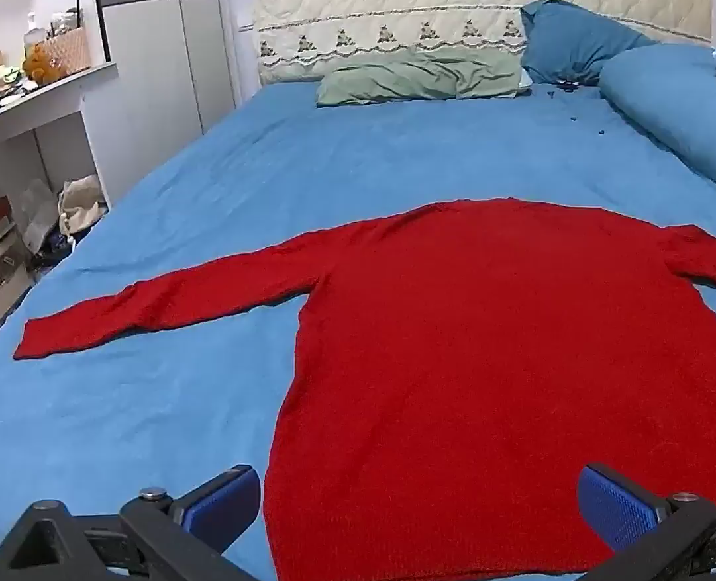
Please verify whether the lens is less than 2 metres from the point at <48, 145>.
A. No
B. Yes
B
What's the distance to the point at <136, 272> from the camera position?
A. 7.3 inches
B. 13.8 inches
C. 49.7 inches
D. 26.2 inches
D
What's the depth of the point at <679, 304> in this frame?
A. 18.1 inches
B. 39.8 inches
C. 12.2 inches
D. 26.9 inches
A
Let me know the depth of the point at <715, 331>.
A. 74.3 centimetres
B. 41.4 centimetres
B
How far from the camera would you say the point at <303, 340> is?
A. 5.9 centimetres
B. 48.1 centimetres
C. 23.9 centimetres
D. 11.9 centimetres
B
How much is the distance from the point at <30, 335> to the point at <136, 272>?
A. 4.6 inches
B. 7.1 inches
B
